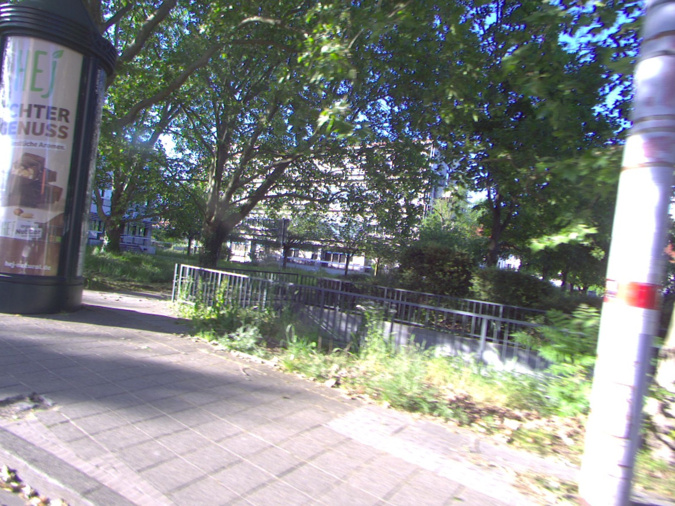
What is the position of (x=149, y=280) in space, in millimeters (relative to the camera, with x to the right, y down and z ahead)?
(-6463, 899, 13971)

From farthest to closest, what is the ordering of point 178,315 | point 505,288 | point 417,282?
point 417,282 > point 505,288 > point 178,315

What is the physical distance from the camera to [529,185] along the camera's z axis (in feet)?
27.9

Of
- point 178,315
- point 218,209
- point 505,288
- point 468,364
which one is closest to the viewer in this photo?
point 178,315

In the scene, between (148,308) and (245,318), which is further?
(148,308)

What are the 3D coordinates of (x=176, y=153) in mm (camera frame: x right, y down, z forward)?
(-13385, -7893, 34116)

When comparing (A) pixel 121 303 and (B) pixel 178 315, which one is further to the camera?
(A) pixel 121 303

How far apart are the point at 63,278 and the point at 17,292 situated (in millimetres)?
629

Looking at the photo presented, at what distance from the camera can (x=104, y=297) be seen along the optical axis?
922 centimetres

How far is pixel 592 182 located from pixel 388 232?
21.1 m

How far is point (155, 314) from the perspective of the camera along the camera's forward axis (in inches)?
304

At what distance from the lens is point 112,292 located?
10.4 meters

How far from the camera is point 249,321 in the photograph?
7.31m

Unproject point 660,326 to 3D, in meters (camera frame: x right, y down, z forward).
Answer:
(1.95, 0.43, 2.60)

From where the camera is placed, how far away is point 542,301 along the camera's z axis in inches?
406

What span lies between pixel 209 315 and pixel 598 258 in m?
10.1

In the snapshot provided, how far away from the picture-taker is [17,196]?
5976mm

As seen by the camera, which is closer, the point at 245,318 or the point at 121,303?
the point at 245,318

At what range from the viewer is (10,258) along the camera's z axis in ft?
19.5

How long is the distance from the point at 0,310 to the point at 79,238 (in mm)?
1485

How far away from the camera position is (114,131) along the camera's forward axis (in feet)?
26.7

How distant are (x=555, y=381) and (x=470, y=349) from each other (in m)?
1.83

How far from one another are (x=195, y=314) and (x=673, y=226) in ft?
23.4
